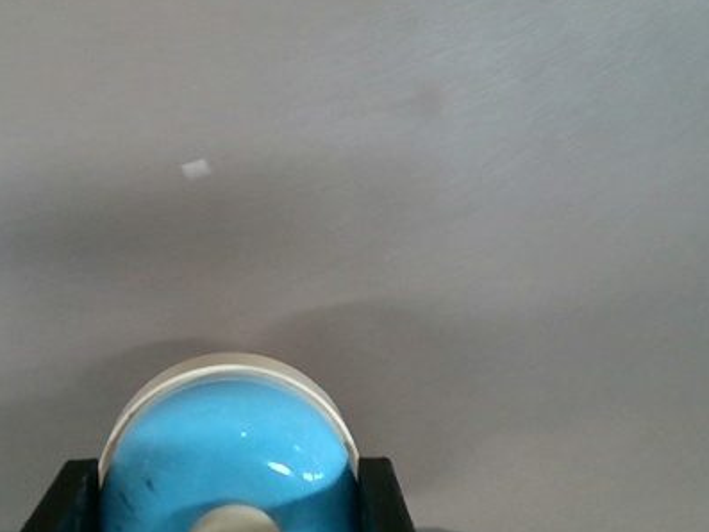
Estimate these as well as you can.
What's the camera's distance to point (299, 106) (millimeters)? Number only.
201
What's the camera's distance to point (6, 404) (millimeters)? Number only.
207
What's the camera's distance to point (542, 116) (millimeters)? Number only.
208
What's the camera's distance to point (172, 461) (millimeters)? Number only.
136
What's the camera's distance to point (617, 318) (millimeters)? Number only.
219
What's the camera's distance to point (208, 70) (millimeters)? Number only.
197
